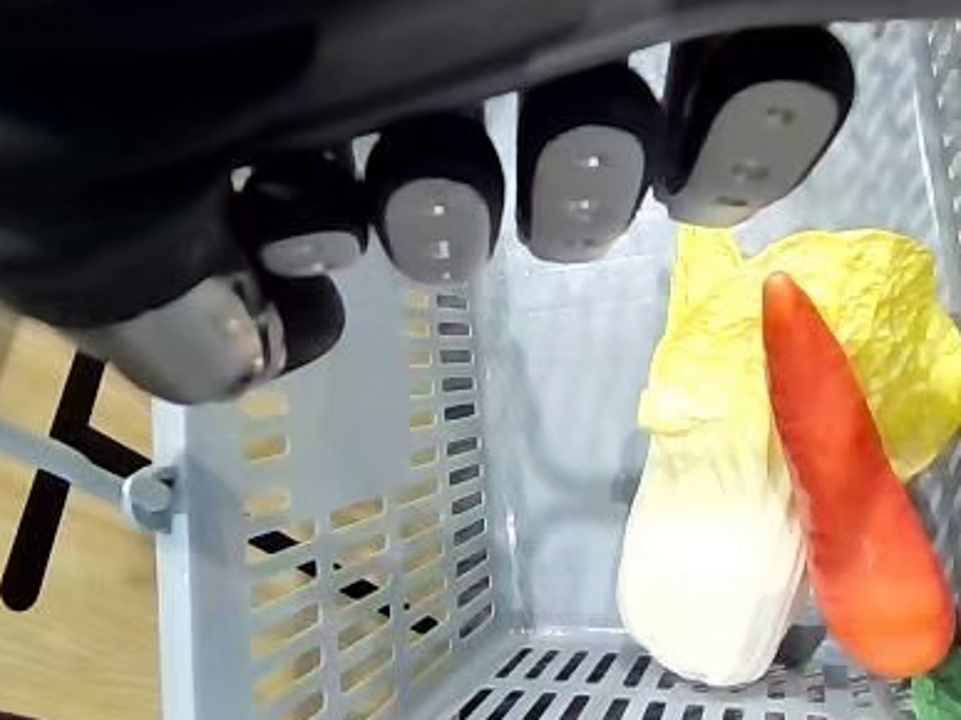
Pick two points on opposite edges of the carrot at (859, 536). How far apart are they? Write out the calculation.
Real span ≈ 12.6 cm
Edge pixels: (762, 292), (915, 674)
Apparent span = √((915 − 762)² + (674 − 292)²) = 412 px
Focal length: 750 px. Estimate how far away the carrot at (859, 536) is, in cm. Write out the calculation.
Distance = focal length × real span ÷ apparent span = 750 × 12.6 ÷ 412 = 22.9 cm
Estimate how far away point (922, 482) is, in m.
0.281
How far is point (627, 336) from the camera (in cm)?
34.2
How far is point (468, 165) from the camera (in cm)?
8.3
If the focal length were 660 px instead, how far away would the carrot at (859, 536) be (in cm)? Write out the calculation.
Distance = focal length × real span ÷ apparent span = 660 × 12.6 ÷ 412 = 20.2 cm
